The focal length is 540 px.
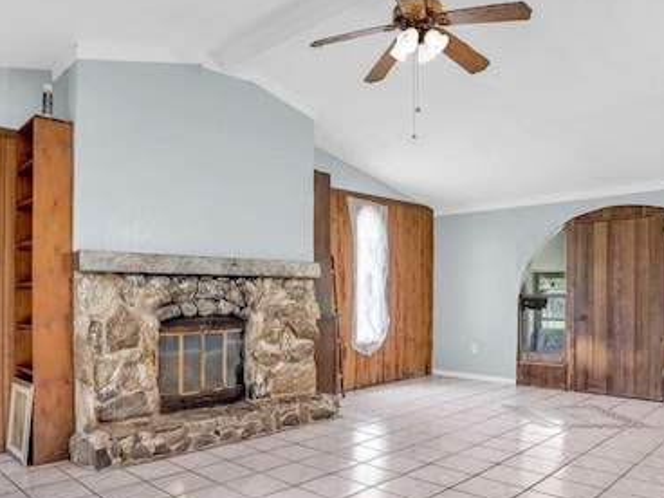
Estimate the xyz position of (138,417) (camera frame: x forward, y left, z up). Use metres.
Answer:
(3.63, 1.39, -1.21)

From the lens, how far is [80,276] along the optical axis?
351cm

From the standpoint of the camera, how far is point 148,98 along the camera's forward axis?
3989 millimetres

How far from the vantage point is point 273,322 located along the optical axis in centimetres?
461

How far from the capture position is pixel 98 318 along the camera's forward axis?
3.50 m

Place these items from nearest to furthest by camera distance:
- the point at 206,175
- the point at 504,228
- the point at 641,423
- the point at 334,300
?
the point at 206,175 < the point at 641,423 < the point at 334,300 < the point at 504,228

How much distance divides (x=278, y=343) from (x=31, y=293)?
6.71ft

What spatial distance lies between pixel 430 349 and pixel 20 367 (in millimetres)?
5699

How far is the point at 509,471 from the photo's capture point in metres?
3.65

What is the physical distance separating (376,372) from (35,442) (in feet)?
14.6

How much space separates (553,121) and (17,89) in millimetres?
4475

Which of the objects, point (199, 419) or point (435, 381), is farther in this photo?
point (435, 381)

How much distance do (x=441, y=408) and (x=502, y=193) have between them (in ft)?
9.75

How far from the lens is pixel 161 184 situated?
4.00 metres

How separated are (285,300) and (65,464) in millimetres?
2205

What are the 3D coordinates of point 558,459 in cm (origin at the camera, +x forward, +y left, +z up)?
(400, -159, -151)

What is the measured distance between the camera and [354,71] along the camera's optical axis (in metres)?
4.58

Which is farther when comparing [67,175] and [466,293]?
[466,293]

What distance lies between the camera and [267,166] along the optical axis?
4.80 m

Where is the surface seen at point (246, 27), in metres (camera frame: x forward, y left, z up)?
(3.88, 0.62, 1.52)

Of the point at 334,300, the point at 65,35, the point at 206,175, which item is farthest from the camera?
the point at 334,300

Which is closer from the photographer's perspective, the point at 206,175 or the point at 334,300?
the point at 206,175

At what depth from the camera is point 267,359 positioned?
4.55m
